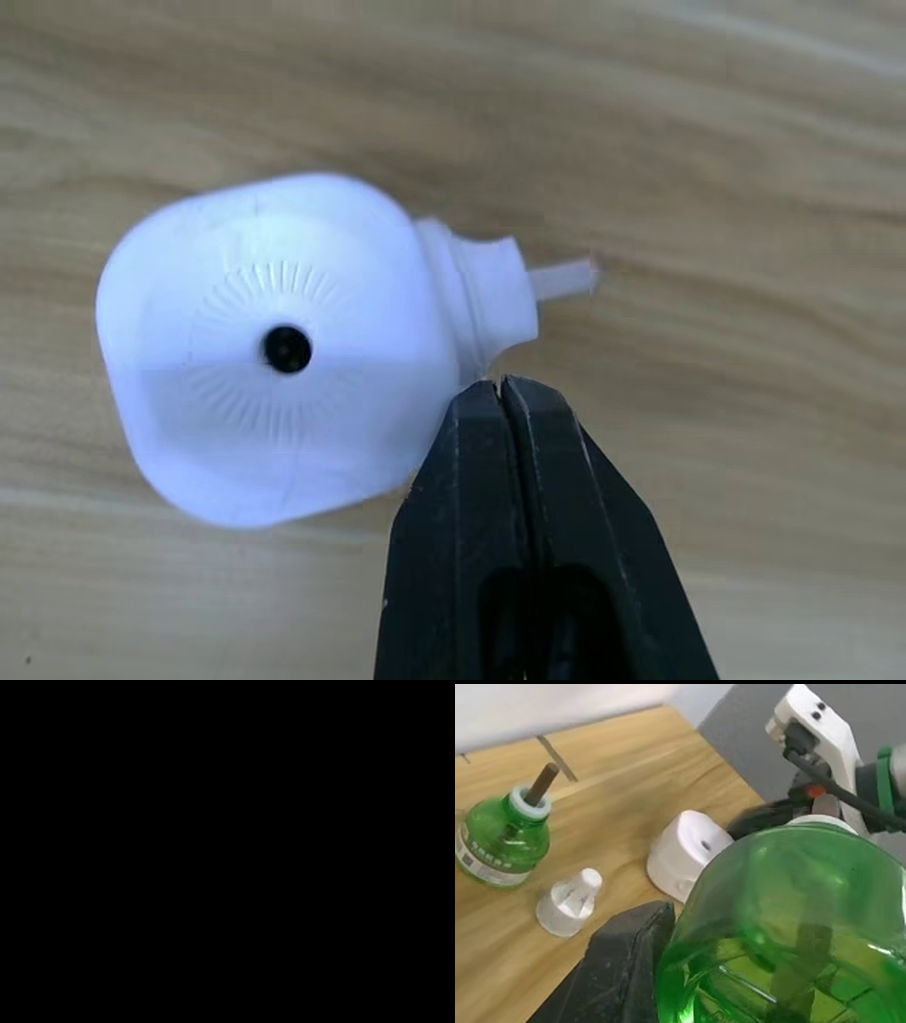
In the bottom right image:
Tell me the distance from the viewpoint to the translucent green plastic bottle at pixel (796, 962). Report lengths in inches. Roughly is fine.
Approximately 3 in
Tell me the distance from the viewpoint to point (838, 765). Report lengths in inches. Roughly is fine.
Approximately 13 in
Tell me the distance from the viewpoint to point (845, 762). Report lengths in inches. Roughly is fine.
Approximately 13 in
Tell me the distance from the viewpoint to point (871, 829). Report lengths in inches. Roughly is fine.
Approximately 13 in
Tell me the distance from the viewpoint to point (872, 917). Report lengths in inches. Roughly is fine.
Approximately 3 in
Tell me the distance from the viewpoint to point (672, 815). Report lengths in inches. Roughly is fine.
Approximately 18 in
